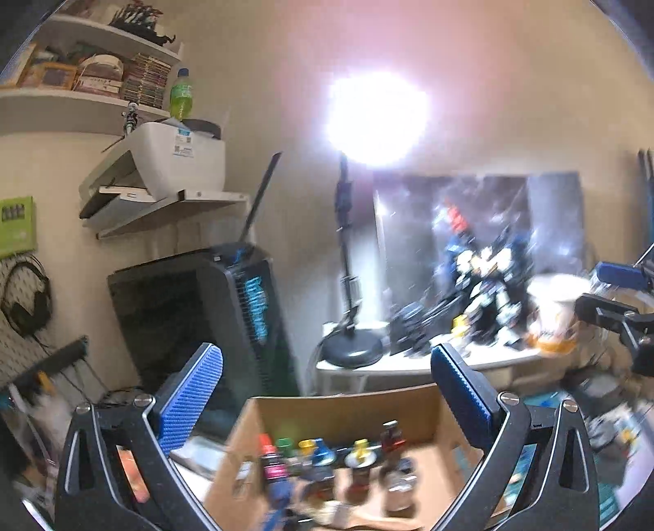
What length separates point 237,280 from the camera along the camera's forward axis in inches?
17.43

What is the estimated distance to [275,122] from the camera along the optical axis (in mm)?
586

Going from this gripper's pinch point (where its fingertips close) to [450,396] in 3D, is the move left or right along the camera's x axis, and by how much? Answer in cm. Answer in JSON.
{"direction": "right", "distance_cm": 4.9}

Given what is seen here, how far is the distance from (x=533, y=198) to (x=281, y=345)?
724 millimetres

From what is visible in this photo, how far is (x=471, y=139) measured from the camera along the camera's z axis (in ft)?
1.60

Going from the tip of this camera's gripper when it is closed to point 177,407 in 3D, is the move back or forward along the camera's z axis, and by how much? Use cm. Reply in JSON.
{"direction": "back", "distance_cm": 6.5}

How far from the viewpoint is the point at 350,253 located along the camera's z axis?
602 millimetres

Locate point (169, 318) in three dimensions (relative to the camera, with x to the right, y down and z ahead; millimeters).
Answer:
(-372, 106, 507)

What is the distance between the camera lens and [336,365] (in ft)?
1.64

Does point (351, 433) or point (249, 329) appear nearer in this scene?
point (351, 433)

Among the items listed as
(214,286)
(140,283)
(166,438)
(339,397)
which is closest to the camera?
(166,438)

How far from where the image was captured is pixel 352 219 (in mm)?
582

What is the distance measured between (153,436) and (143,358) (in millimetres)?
775

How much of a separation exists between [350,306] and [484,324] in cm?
30.7

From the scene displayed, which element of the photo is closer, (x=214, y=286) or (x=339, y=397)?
(x=339, y=397)

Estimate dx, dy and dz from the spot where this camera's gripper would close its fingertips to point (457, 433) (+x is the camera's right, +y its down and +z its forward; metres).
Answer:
(0.199, 0.207, 0.158)

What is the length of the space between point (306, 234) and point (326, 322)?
0.23 m

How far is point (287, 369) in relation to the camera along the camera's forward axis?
559mm

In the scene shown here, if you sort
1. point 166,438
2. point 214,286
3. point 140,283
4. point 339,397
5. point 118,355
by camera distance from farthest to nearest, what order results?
point 118,355 → point 140,283 → point 214,286 → point 339,397 → point 166,438

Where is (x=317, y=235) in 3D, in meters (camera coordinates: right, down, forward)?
(-0.023, -0.096, 0.623)

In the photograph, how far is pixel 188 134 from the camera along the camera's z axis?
408mm

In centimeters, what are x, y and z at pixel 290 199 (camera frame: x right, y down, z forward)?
(-9.1, -18.8, 62.0)

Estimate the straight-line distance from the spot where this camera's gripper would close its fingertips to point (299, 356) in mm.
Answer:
610

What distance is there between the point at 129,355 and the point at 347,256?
2.484 ft

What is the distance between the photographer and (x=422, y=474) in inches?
12.37

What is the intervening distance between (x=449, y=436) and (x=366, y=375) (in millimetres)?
211
